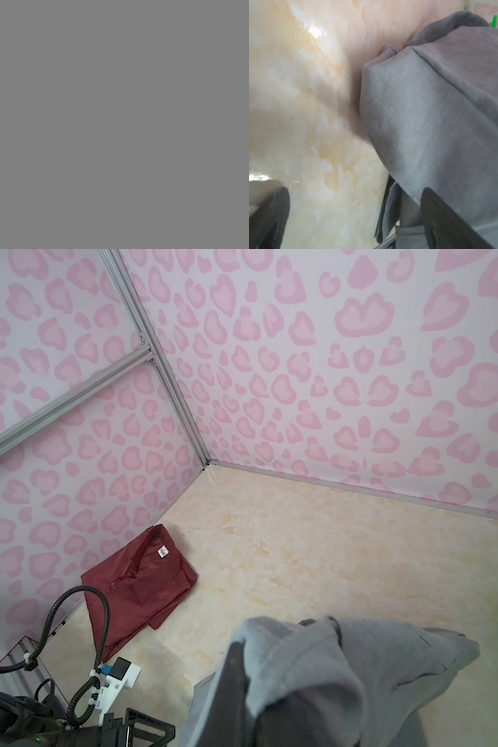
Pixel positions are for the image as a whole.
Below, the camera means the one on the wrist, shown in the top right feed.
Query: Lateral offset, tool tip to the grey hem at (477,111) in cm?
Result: Right 10.0 centimetres
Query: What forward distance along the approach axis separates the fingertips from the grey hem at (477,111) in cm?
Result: Around 4.9 centimetres
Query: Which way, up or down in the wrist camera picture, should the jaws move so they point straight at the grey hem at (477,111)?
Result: Up
